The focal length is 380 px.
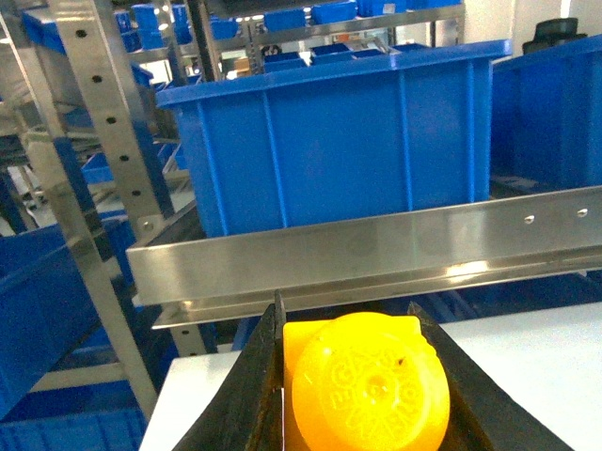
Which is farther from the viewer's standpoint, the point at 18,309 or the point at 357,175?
the point at 18,309

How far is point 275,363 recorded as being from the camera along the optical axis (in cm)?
7.5

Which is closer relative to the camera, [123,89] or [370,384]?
[370,384]

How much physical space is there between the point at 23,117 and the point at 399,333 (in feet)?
1.78

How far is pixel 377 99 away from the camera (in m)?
0.37

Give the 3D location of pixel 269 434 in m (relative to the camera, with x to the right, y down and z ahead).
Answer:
(-0.007, 0.039, 0.074)

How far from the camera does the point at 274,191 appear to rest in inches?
15.59

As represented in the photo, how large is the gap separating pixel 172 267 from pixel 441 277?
0.30 meters

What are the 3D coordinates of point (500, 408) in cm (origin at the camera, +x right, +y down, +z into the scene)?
(3.3, 2.9, 6.3)

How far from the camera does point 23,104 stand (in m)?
0.45

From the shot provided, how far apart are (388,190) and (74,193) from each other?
40.4 centimetres

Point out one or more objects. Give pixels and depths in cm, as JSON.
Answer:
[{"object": "orange-yellow brick", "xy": [369, 386], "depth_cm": 6.4}, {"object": "large blue crate", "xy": [339, 141], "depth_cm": 37.9}]

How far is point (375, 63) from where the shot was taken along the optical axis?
0.35 meters

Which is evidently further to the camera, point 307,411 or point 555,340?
point 555,340

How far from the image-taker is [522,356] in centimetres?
43.9

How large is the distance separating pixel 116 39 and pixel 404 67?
0.34 m

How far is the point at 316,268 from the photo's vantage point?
417 millimetres

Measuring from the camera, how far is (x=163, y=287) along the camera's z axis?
16.75 inches
